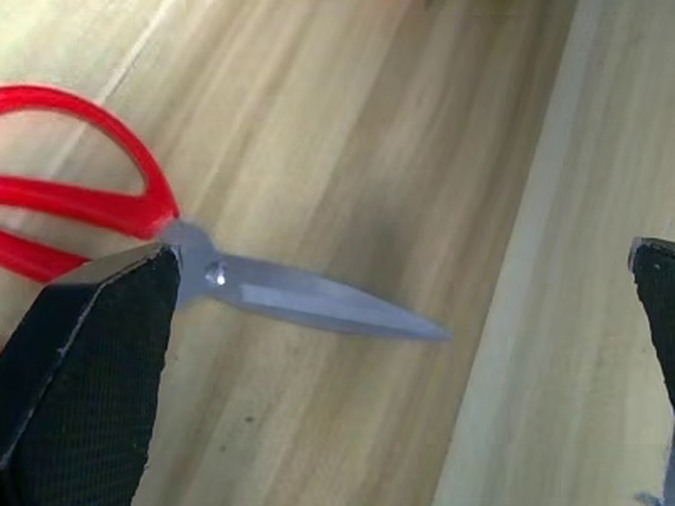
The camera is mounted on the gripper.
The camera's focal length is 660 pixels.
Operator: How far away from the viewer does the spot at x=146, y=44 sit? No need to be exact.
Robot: ~22 centimeters
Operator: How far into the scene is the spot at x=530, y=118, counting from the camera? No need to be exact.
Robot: ~21 centimeters
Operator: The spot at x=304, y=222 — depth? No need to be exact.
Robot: ~19 centimeters
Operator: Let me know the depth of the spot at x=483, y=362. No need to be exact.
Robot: ~17 centimeters
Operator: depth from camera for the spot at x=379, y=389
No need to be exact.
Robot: ~17 centimeters
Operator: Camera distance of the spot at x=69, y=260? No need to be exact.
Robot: ~19 centimeters
